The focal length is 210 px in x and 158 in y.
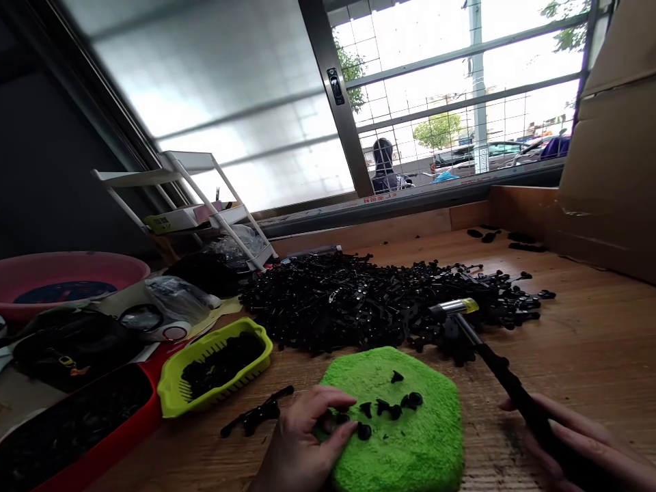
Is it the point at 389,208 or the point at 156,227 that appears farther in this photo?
the point at 389,208

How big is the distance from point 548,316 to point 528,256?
0.28m

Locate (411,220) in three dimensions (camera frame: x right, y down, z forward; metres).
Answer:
(0.343, -0.141, 0.866)

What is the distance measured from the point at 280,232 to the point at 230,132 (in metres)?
0.53

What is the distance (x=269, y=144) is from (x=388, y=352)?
0.94 meters

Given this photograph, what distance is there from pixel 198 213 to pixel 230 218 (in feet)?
0.34

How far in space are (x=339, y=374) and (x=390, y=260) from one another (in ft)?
1.55

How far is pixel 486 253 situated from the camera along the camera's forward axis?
609 mm

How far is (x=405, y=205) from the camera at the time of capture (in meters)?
0.83

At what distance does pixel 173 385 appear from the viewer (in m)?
0.38

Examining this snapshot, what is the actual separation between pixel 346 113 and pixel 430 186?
1.429 ft

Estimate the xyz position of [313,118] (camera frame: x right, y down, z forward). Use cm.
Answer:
(-5.0, -59.3, 75.9)

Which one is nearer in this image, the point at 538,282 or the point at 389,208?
the point at 538,282

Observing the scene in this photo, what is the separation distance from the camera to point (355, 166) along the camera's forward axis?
0.78m

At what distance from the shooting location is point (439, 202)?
0.82 m

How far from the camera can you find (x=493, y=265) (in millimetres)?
529

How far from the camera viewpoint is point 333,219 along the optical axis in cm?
87.8

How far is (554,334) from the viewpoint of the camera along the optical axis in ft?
1.05

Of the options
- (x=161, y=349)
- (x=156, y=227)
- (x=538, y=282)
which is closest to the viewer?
(x=538, y=282)

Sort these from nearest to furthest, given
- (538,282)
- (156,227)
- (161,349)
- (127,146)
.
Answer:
1. (538,282)
2. (161,349)
3. (156,227)
4. (127,146)

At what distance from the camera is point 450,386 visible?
0.26 metres

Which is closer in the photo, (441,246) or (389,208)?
(441,246)

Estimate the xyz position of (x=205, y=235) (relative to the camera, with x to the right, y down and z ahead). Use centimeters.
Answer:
(-57.7, -6.7, 105.2)
